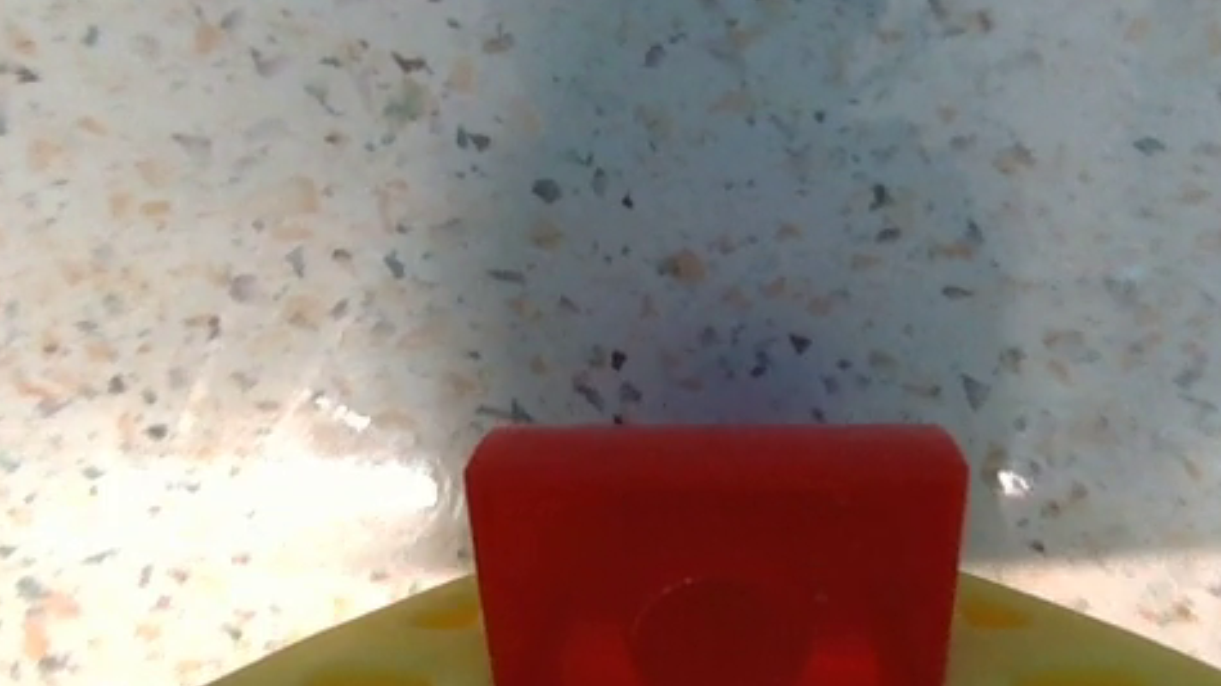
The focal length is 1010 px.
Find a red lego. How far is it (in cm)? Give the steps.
Position in the image: (718, 605)
Edge pixels: (489, 641), (947, 641)
Apparent size = 947 - 489 = 458 px
Actual size: about 3.0 cm
Distance from the camera = focal length * actual size / apparent size = 1010 * 3.0 / 458 = 6.6 cm
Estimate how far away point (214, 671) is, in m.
0.107
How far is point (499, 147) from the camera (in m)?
0.088
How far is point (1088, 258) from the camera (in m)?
0.092
